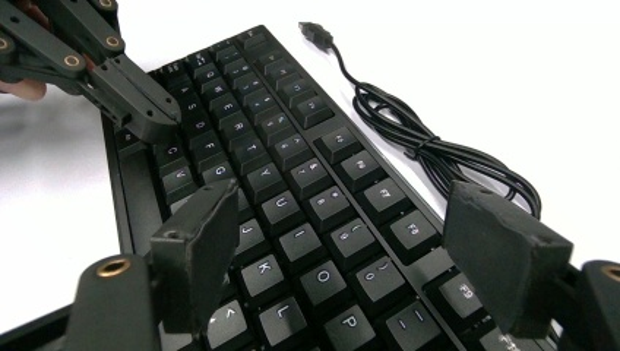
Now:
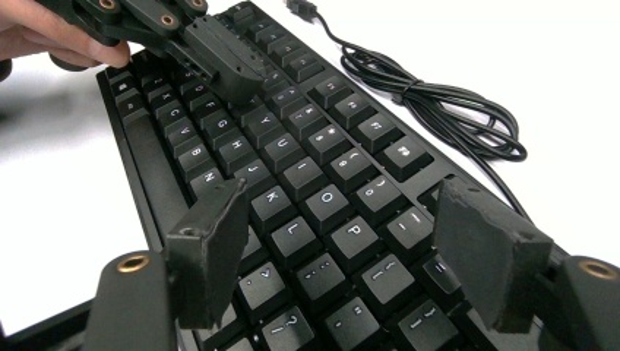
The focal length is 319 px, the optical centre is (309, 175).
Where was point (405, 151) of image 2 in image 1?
[414, 230]
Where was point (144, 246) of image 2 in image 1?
hidden
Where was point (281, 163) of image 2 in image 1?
[277, 226]
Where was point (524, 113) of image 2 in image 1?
[549, 184]
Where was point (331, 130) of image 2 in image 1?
[334, 194]
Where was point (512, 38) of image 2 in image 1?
[541, 92]
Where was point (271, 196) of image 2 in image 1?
[261, 267]
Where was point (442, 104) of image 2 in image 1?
[459, 167]
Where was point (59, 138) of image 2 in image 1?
[52, 160]
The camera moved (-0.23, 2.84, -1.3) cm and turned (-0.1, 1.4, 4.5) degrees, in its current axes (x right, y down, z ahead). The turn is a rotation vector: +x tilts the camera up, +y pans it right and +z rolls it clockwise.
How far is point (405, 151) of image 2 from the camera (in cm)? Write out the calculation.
Match in image 1: (414, 230)
Lens distortion: small
Corrected for the turn = (414, 230) rotated by (0.1, -1.4, -4.5) degrees = (409, 221)
Disparity in y = 221 - 151 = 70 px
Pixels from centre = 221 - 175 = 46 px
Depth = (focal length * move down - pixels from centre * move ahead) / disparity = (319 * 2.84 - 46 * (-1.3)) / 70 = (905.96 - (-59.8)) / 70 = 965.76 / 70 = 13.8 cm
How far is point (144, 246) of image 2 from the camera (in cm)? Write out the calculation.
Match in image 1: hidden, so can't triangulate
Estimated depth ~ 15.4 cm
